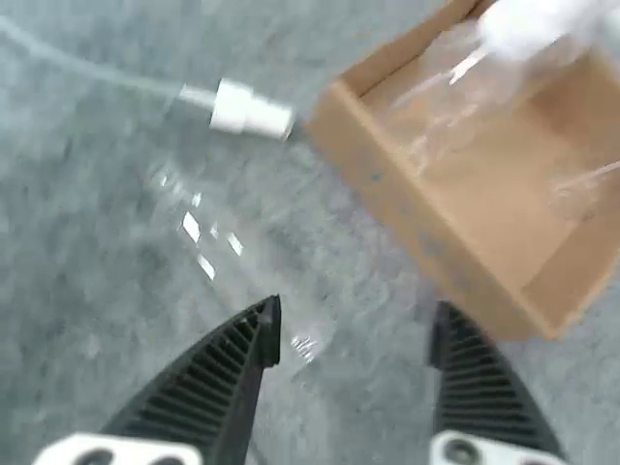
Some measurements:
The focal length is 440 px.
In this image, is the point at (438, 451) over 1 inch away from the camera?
Yes

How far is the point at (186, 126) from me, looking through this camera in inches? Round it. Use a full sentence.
The point at (186, 126) appears at a camera distance of 10 inches.

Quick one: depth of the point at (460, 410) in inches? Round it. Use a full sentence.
Relative to the camera, the point at (460, 410) sits at a depth of 3 inches.

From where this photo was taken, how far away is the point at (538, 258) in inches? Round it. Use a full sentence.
The point at (538, 258) is at a depth of 11 inches.

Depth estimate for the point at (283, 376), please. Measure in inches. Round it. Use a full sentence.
The camera is separated from the point at (283, 376) by 8 inches.

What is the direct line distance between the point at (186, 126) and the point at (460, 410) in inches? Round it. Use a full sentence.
The point at (186, 126) and the point at (460, 410) sit about 8 inches from each other.

